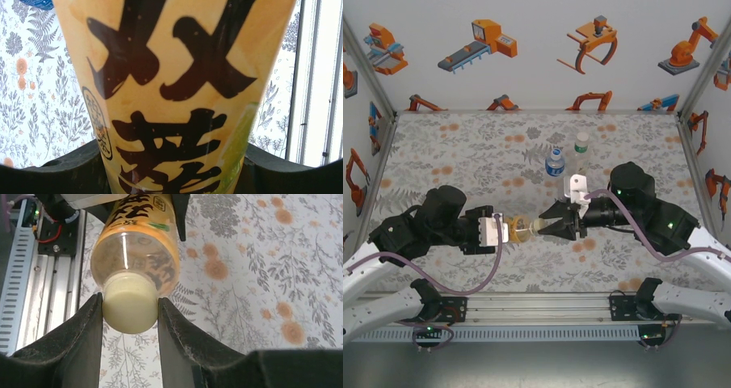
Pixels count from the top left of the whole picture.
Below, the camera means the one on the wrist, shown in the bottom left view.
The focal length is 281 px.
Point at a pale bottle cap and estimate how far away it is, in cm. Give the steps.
Location: (130, 304)
Edge pixels: (130, 272), (130, 333)
Span in the image = 333 - 272 = 61 px
Actual span ≈ 3.2 cm
Depth = focal length · actual span / span in the image = 281 · 3.2 / 61 = 14.7 cm
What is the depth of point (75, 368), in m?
0.075
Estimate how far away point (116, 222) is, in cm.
18.6
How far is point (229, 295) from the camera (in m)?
0.519
